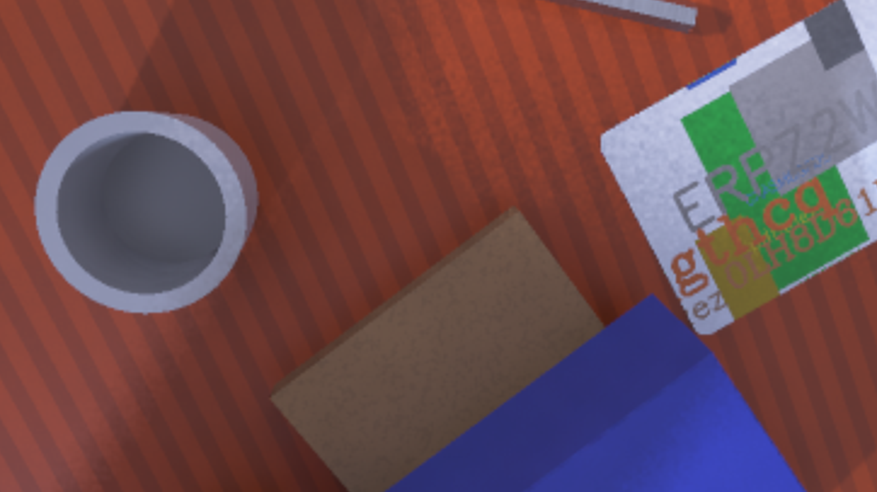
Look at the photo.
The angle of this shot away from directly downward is 10 deg.
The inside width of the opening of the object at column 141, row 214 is 3 cm.
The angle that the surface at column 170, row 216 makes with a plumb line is 90 deg.
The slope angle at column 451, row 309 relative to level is 0 deg.
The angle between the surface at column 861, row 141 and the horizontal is 0 deg.
